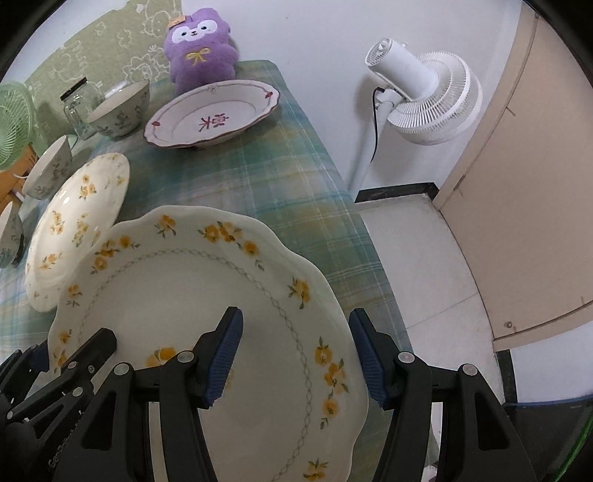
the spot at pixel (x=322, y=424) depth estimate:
8.6 cm.
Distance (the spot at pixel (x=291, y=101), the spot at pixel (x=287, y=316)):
29.9 cm.
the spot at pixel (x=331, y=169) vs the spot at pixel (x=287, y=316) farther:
The spot at pixel (x=331, y=169).
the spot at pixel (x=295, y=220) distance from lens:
18.2 cm.
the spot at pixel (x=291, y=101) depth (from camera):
27.7 cm.
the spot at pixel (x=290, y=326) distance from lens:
11.5 cm.
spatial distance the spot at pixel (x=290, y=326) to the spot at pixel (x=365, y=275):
7.5 cm.
